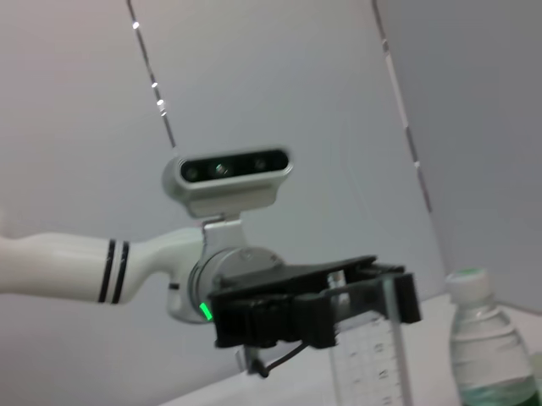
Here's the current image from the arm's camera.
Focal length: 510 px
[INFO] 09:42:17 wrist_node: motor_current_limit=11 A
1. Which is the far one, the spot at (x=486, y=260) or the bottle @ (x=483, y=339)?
the spot at (x=486, y=260)
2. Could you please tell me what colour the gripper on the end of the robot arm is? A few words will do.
It is black.
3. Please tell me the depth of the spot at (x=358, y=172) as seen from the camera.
approx. 91.1 cm
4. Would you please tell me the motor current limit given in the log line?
The motor current limit is 11 A.
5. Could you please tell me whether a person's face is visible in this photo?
No, there isn't one.
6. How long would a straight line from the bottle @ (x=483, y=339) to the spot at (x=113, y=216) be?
approx. 60.4 cm
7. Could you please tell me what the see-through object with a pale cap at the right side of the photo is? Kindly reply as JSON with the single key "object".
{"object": "bottle"}
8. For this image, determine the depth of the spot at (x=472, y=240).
approx. 83.8 cm
